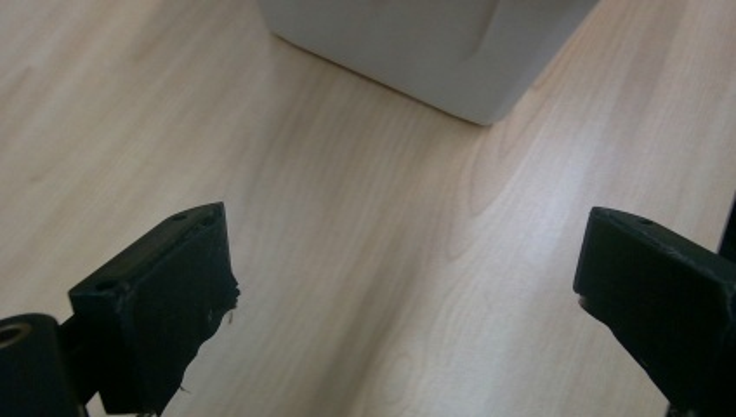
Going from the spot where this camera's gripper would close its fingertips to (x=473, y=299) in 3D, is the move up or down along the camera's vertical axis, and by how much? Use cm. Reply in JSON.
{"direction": "down", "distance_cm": 4.0}

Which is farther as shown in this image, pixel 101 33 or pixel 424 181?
pixel 101 33

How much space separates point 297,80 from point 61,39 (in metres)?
0.156

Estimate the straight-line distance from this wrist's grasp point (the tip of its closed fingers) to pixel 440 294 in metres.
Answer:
0.095

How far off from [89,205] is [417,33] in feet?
0.656

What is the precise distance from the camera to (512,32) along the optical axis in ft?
0.461

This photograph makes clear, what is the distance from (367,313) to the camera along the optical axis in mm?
195

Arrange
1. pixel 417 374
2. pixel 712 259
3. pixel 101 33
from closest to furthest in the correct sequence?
pixel 712 259 → pixel 417 374 → pixel 101 33

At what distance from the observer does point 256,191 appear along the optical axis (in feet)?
0.696

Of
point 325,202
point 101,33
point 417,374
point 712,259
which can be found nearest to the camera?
point 712,259

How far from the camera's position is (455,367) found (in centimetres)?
18.7

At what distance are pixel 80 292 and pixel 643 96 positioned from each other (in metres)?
0.279

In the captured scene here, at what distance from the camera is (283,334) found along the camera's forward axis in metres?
0.193

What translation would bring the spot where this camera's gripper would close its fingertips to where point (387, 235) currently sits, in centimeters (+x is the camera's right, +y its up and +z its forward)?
(0.1, -0.7, 9.1)

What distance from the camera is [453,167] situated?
21.4 cm

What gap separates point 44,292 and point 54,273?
1.1 cm

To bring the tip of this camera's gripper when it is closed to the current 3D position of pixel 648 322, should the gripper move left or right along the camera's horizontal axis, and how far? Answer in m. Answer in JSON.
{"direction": "right", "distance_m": 0.045}

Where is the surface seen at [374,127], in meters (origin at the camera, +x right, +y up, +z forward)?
(0.003, 0.048, 0.221)

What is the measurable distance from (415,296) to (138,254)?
0.487 ft

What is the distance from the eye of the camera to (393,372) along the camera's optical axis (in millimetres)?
187

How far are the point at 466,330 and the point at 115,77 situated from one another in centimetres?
25.5

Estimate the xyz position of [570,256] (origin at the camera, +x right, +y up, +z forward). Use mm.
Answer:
(108, -25, 200)

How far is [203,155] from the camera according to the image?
218 mm

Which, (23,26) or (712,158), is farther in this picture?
(23,26)

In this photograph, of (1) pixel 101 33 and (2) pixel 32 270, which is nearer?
(2) pixel 32 270

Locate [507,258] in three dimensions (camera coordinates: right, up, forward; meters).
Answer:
(0.074, -0.026, 0.201)

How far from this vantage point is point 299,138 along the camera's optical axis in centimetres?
22.0
